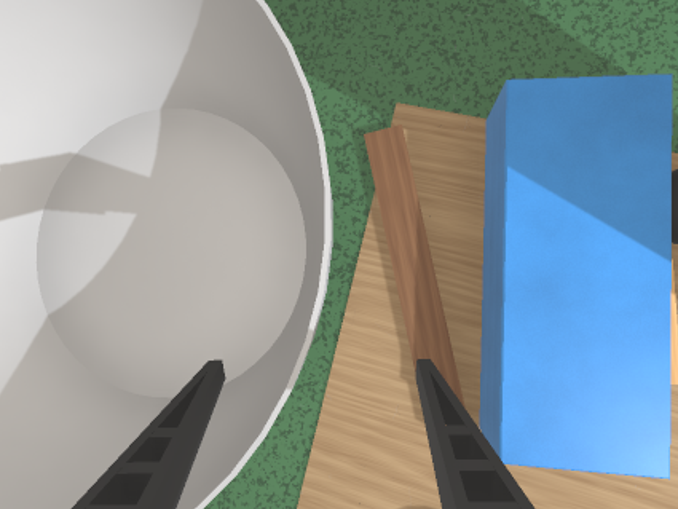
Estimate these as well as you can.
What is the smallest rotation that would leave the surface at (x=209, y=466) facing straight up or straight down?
75°
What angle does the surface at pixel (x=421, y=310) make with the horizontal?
0°
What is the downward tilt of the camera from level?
79°
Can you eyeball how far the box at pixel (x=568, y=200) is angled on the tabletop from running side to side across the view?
88°
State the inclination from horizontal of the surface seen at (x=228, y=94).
68°
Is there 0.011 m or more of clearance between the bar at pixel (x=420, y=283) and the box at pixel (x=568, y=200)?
no
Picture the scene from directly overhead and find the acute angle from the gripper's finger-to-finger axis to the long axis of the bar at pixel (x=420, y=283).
78°
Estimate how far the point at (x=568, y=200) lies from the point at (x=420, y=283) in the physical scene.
0.084 m
